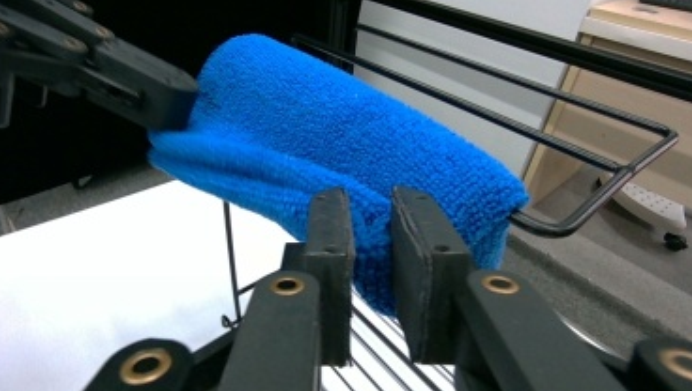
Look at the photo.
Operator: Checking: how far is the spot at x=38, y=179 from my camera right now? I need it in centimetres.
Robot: 128.4 cm
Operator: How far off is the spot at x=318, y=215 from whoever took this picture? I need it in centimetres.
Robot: 9.4 cm
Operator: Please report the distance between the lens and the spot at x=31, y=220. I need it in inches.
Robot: 49.5 in
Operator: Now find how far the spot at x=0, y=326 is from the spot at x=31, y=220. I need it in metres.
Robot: 1.144 m
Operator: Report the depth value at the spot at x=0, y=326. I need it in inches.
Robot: 13.9 in
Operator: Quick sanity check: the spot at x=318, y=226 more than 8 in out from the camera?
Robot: no
